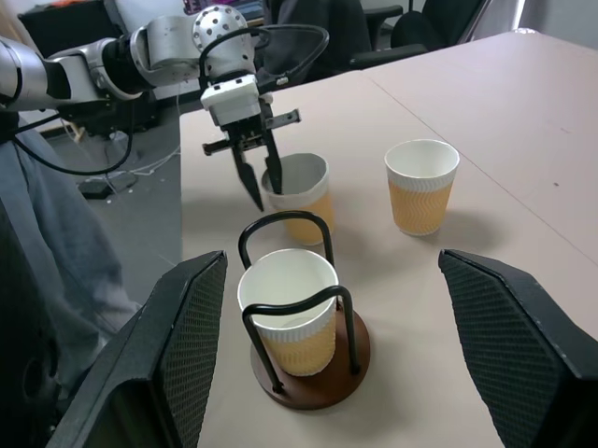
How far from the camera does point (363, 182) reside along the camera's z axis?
1.636ft

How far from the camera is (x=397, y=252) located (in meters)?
0.40

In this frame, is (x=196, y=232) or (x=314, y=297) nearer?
(x=314, y=297)

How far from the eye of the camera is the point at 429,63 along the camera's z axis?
79.2 cm

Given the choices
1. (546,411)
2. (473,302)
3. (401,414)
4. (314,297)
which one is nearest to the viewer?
(546,411)

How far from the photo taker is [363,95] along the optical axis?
2.350 ft

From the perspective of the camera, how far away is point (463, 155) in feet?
1.67

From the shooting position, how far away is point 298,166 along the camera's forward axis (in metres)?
0.43

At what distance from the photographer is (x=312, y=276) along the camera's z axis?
282 millimetres

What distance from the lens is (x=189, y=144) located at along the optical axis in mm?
676

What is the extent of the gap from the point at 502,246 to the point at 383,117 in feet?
1.10

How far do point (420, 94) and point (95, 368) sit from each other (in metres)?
0.72

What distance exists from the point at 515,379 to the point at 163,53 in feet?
1.39

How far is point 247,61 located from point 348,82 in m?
0.45

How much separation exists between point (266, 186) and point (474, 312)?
0.35 metres

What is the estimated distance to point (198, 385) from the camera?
0.08 meters

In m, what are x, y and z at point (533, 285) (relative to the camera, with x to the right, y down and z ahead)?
(0.049, 0.013, 0.075)

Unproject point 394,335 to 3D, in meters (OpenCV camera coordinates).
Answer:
(0.090, 0.099, 0.326)

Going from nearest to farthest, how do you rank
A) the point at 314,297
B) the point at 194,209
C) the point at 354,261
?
the point at 314,297 → the point at 354,261 → the point at 194,209

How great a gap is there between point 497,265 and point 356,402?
0.24m

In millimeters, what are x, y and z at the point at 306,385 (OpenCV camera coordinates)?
(10, 133, 299)

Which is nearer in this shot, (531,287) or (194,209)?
(531,287)

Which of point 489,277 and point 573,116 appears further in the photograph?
point 573,116
